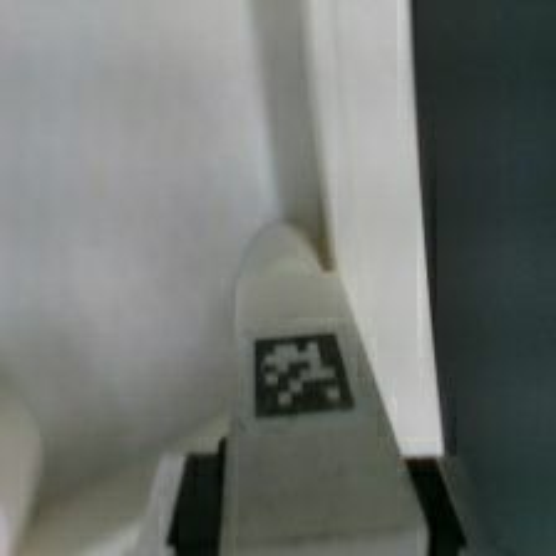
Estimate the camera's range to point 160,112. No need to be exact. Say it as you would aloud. thirteen centimetres
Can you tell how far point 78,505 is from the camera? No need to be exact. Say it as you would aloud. fifteen centimetres
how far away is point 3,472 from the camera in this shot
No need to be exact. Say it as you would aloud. thirteen centimetres
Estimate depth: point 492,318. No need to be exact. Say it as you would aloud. sixteen centimetres
